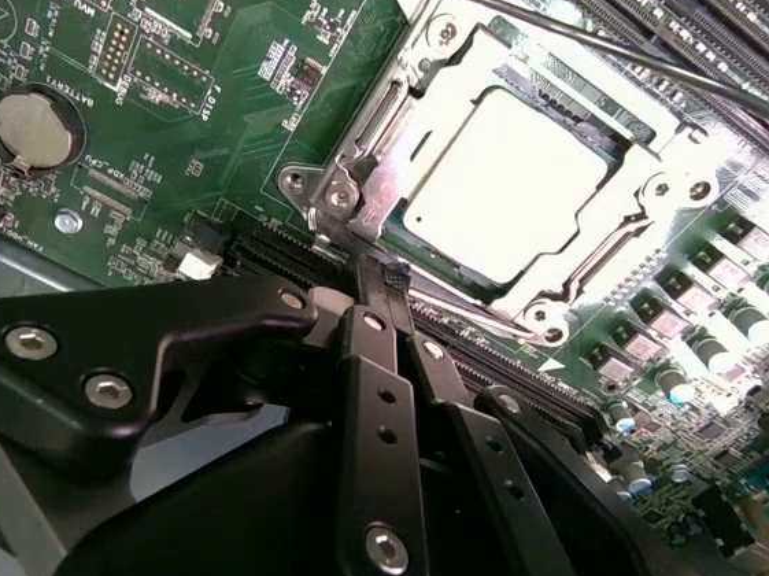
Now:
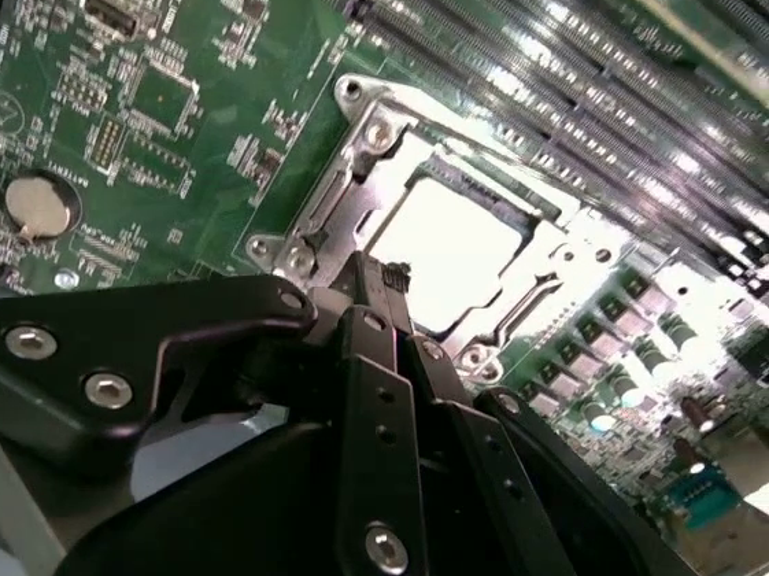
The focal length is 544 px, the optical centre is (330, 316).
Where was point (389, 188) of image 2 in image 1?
[452, 104]
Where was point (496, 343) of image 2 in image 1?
[566, 298]
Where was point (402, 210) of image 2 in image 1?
[465, 132]
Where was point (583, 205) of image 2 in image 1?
[682, 125]
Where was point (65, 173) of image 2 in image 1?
[66, 90]
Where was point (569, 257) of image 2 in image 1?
[662, 190]
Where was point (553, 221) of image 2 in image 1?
[646, 145]
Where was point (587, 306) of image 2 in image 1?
[674, 254]
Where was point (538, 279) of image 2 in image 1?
[622, 218]
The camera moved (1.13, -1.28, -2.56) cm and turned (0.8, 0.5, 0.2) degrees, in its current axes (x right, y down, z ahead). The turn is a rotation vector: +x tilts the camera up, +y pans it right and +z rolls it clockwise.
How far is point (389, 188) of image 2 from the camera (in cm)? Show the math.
Same point in image 1: (452, 104)
Lens distortion: small
Corrected for the turn = (452, 104) rotated by (-0.8, -0.5, -0.2) degrees = (446, 113)
Disparity in y = 113 - 188 = -75 px
Pixels from centre = 113 - 316 = -203 px
Depth = (focal length * move down - pixels from centre * move ahead) / disparity = (544 * (-1.28) - (-203) * (-2.56)) / (-75) = (-696.32 - 519.68) / (-75) = -1216 / (-75) = 16.2 cm
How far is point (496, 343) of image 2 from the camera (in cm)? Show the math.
Same point in image 1: (566, 298)
Lens distortion: small
Corrected for the turn = (566, 298) rotated by (-0.8, -0.5, -0.2) degrees = (560, 305)
Disparity in x = 560 - 496 = 64 px
Pixels from centre = 560 - 330 = 230 px
Depth = (focal length * move right - pixels from centre * move ahead) / disparity = (544 * 1.13 - 230 * (-2.56)) / 64 = (614.72 - (-588.8)) / 64 = 1203.52 / 64 = 18.8 cm
